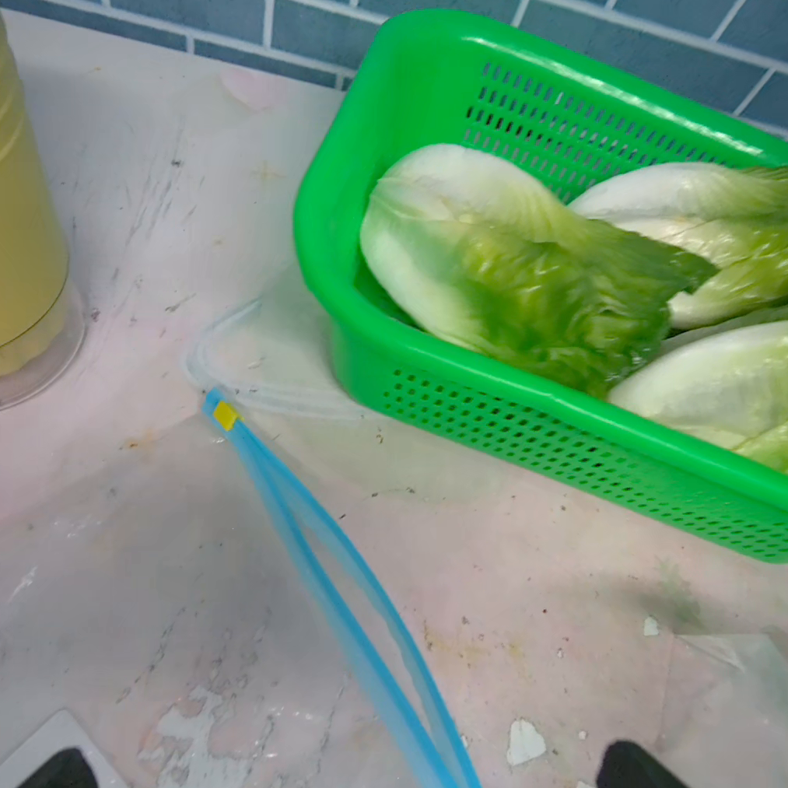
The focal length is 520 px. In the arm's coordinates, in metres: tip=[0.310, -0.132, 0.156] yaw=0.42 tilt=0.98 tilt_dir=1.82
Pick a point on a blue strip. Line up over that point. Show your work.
Blue strip: at (436, 757)
Going straight down, the gripper lands at: (264, 752)
Error right in the image: about 0.077 m
Error up in the image: about -0.002 m
Image right, in the arm's axes = (cos(yaw), sin(yaw)) = (cos(0.42), sin(0.42)) = (0.913, 0.408)
Image up, in the arm's axes = (-sin(yaw), cos(yaw)) = (-0.408, 0.913)
Move = error right * image right + error up * image up = 0.077 * (0.913, 0.408) + (-0.002) * (-0.408, 0.913) = (0.071, 0.030) m
New position = tip + move = (0.310, -0.132) + (0.071, 0.030) = (0.381, -0.102) m
Distance to move = sqrt(0.071^2 + 0.030^2) = 0.077 m
Lined up before the move (within 0.02 m)? 0.077 >= 0.02, so no
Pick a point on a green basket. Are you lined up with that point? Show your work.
Green basket: at (457, 79)
Going straight down, the gripper lands at: (264, 752)
Error right in the image: about 0.089 m
Error up in the image: about 0.349 m
Image right, in the arm's axes = (cos(yaw), sin(yaw)) = (cos(0.42), sin(0.42)) = (0.913, 0.408)
Image up, in the arm's axes = (-sin(yaw), cos(yaw)) = (-0.408, 0.913)
Move = error right * image right + error up * image up = 0.089 * (0.913, 0.408) + 0.349 * (-0.408, 0.913) = (-0.061, 0.355) m
New position = tip + move = (0.310, -0.132) + (-0.061, 0.355) = (0.249, 0.223) m
Distance to move = sqrt((-0.061)^2 + 0.355^2) = 0.360 m
Lined up (within 0.02 m)? 0.360 >= 0.02, so no
